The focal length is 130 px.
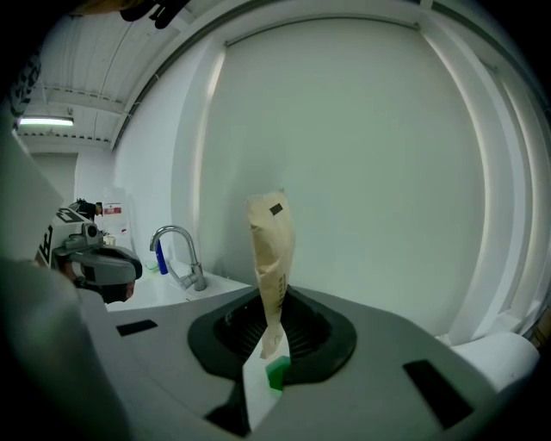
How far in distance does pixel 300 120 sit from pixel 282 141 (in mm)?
118

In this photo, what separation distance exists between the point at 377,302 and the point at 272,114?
0.933 meters

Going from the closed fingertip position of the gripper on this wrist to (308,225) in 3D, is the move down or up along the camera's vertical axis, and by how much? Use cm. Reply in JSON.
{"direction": "up", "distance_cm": 3.4}

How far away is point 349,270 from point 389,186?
34.2 cm

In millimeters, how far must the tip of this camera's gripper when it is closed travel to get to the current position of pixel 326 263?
432

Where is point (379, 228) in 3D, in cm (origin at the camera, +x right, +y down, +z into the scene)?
(37.1, 3.0, 39.4)

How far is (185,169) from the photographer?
1.935 feet

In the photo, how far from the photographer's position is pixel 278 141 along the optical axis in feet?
1.606

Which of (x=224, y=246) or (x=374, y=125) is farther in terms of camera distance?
(x=224, y=246)

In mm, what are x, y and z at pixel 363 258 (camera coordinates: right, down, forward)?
(327, 144, 421)

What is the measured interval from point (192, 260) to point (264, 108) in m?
0.718

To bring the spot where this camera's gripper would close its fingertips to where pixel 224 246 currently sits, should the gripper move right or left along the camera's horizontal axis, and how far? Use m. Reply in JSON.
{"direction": "left", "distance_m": 0.256}

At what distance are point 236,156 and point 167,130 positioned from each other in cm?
50.3

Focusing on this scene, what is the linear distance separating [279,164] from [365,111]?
0.416m

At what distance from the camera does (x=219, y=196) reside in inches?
24.27

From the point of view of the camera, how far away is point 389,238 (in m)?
0.382

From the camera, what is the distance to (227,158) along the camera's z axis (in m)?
0.583

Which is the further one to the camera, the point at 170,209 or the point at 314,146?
the point at 170,209

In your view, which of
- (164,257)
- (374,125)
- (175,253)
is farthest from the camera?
(175,253)

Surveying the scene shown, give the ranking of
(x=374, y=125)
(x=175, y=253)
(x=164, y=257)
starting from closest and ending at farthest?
(x=374, y=125) < (x=164, y=257) < (x=175, y=253)

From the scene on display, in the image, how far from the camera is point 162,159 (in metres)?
0.559

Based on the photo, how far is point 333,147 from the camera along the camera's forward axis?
42.2 centimetres

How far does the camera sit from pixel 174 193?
0.548m

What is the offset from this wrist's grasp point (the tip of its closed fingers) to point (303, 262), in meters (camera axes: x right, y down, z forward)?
(0.117, 0.115, 0.393)

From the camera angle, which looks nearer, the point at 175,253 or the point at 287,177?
the point at 287,177

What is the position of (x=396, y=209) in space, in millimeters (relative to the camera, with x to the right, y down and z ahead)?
(431, -38, 366)

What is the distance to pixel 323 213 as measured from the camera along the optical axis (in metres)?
0.459
